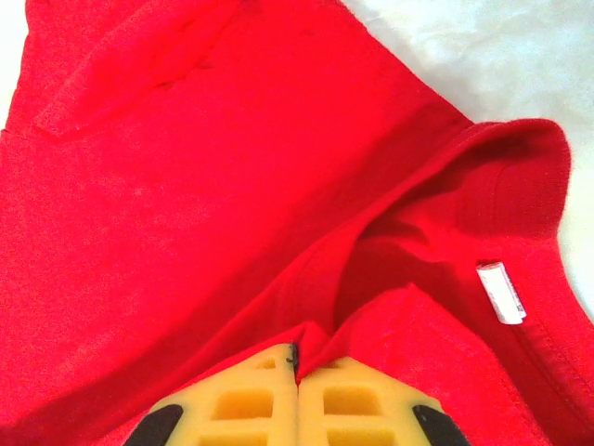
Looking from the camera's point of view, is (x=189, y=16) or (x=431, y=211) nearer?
(x=431, y=211)

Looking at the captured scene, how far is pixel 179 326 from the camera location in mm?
203

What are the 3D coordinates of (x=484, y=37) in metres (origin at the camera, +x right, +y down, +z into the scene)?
(0.082, -0.083, 0.159)

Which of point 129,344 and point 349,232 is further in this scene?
point 129,344

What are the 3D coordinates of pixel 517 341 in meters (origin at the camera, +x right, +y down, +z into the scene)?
(0.092, 0.048, 0.152)

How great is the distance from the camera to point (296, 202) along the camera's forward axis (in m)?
0.182

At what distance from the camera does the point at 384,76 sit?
169 millimetres

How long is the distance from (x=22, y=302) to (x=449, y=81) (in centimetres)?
28.5

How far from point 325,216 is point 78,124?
0.161 metres

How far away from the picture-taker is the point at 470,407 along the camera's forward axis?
155mm

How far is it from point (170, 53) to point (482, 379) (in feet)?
0.731

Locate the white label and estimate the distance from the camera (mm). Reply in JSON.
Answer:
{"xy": [501, 293], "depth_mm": 148}

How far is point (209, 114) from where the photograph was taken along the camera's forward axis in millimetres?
196

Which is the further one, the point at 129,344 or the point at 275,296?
the point at 129,344

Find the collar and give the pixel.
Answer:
[520,214]

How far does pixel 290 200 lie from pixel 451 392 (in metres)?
0.113

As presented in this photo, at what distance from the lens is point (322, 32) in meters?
0.177

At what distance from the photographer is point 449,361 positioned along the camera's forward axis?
158 millimetres

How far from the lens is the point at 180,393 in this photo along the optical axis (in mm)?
68
